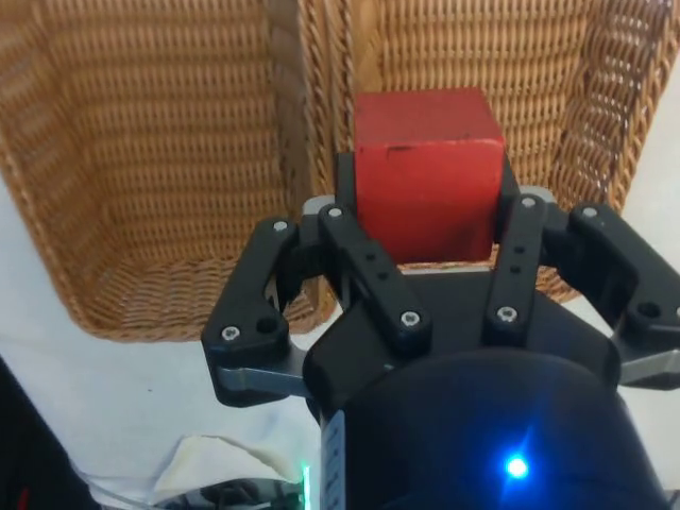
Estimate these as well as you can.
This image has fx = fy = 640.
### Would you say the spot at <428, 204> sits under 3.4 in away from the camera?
nope

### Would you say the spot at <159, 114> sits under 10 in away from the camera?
nope

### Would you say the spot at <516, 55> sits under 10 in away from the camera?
nope

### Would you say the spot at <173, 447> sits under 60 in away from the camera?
yep

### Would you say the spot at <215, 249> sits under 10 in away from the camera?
nope

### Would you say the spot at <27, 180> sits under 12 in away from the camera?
nope

